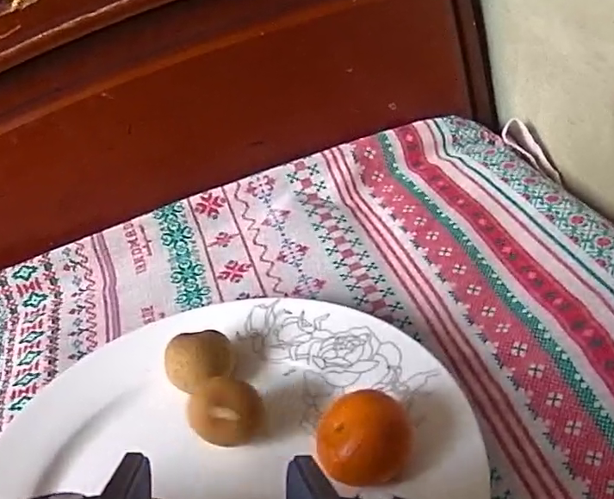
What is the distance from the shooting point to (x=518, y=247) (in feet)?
0.979

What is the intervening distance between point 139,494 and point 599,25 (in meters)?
0.280

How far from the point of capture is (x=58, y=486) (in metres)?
0.235

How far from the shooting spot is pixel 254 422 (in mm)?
238

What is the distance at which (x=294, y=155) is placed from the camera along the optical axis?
0.388 metres

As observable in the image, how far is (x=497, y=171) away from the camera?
1.138ft

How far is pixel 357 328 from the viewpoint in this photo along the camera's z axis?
262 millimetres

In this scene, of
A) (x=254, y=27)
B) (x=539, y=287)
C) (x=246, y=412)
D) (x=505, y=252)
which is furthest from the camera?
(x=254, y=27)

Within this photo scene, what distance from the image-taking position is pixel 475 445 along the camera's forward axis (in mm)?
202

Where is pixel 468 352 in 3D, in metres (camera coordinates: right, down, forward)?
(0.067, 0.041, 0.255)

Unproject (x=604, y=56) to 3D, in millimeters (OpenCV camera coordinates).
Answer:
(145, -95, 277)

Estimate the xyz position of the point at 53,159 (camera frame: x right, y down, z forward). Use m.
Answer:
(-0.144, -0.055, 0.349)

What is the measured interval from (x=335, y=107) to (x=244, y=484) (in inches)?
9.27

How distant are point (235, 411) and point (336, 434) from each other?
0.159ft

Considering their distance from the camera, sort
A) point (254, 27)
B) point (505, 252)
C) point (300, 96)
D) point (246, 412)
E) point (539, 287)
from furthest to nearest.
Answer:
point (300, 96), point (254, 27), point (505, 252), point (539, 287), point (246, 412)

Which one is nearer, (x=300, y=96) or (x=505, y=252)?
(x=505, y=252)

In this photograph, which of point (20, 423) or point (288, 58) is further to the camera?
point (288, 58)

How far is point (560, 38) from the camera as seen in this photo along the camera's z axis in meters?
0.309

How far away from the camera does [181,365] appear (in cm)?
25.4

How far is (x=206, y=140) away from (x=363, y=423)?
220mm

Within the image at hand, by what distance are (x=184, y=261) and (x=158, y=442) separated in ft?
0.417

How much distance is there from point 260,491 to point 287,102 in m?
0.231
